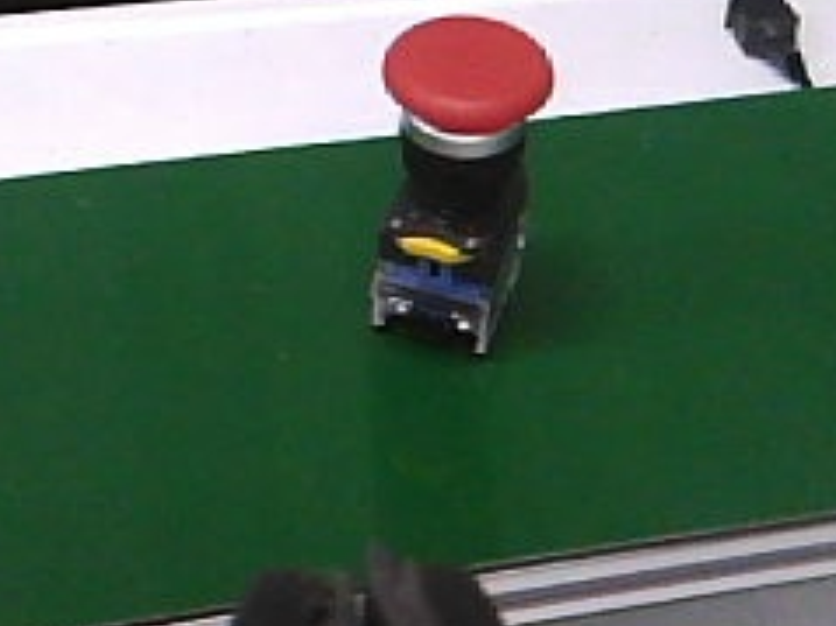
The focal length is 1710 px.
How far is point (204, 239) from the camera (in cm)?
44.4
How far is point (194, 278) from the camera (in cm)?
43.4
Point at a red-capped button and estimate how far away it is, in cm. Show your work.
Pixel: (463, 71)
Edges: (386, 75), (550, 75)
Span in pixels = 550 − 386 = 164 px
True span ≈ 3.5 cm
Distance from the camera = focal length × true span / span in pixels = 1710 × 3.5 / 164 = 36.5 cm
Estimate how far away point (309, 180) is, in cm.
46.2
